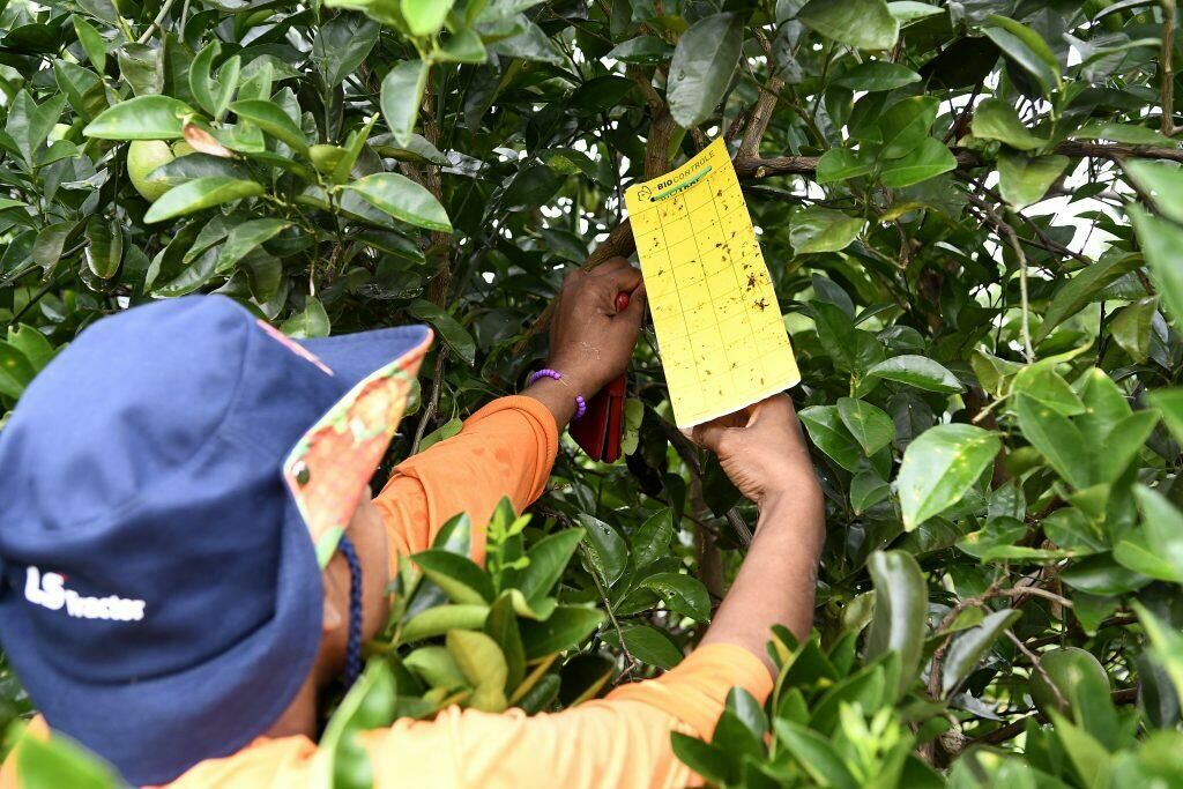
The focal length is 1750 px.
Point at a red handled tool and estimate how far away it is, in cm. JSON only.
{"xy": [603, 414], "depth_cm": 160.2}
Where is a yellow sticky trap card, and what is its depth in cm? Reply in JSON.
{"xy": [709, 289], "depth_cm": 140.2}
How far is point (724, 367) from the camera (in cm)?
138.1
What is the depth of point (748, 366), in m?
1.36
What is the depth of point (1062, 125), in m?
1.28
